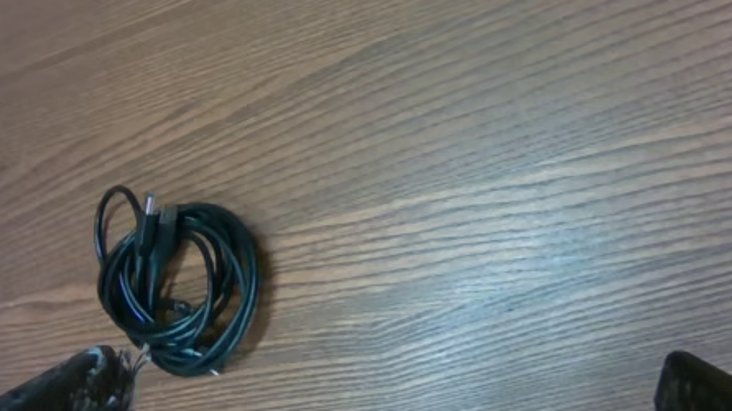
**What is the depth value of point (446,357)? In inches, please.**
12.5 inches

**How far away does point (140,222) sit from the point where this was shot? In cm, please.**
37.0 centimetres

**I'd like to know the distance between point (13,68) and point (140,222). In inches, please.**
10.0 inches

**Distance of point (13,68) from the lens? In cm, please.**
50.0 centimetres

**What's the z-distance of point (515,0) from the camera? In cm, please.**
35.6 centimetres

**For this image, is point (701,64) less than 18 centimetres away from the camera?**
no

